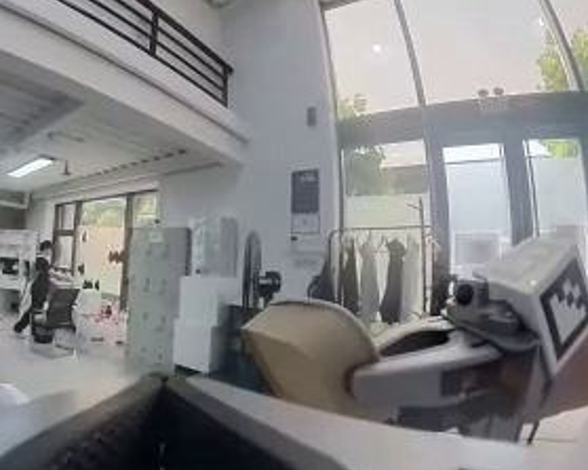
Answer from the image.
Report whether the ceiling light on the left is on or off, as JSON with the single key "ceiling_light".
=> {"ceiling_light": "on"}
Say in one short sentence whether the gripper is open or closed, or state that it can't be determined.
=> It can't be clearly determined from this view whether the gripper is open or closed.
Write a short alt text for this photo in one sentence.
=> A bright, white-walled room with tall windows, a rack of hanging clothes, and a grey device with a black-and-white patterned marker in the foreground.
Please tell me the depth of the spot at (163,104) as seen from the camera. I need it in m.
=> 2.40
